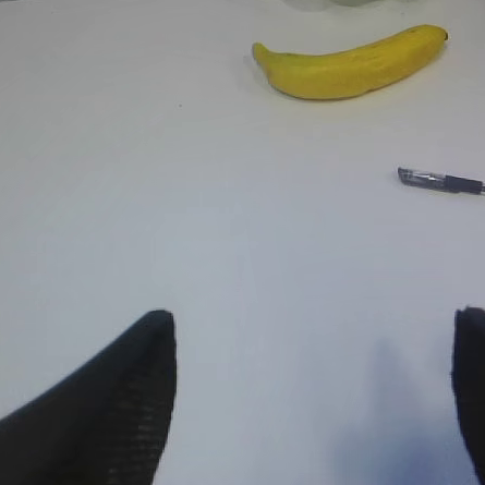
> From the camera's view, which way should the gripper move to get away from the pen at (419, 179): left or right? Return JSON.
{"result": "left"}
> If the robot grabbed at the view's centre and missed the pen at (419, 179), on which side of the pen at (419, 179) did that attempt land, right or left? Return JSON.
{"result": "left"}
